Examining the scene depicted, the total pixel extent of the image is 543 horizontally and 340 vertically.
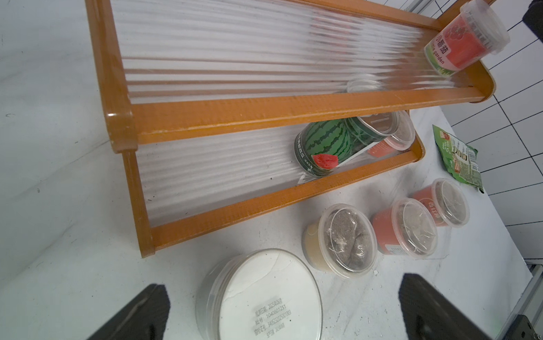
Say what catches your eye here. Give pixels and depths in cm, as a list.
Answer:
- jar (261, 303): 17.1 cm

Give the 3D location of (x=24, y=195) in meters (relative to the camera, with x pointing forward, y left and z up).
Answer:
(0.208, 0.222, -0.021)

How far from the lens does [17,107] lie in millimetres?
225

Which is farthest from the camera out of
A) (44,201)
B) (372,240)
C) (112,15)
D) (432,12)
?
(432,12)

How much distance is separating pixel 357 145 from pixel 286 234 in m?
0.14

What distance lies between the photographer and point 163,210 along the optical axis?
0.25 metres

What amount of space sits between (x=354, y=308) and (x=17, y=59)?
47.7 cm

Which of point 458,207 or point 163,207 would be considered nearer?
point 163,207

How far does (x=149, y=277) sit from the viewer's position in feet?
0.75

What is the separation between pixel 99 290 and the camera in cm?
20.9

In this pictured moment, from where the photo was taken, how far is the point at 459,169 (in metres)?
0.54

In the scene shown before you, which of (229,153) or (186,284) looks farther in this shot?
(229,153)

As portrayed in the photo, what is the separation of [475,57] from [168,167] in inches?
15.06

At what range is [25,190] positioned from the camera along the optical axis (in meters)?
0.21

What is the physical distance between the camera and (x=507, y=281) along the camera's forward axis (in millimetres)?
493

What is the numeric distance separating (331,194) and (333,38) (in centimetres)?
20.5

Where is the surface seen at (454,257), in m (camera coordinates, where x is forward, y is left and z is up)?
(0.443, -0.342, -0.152)

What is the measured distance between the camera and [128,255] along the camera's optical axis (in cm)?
22.6
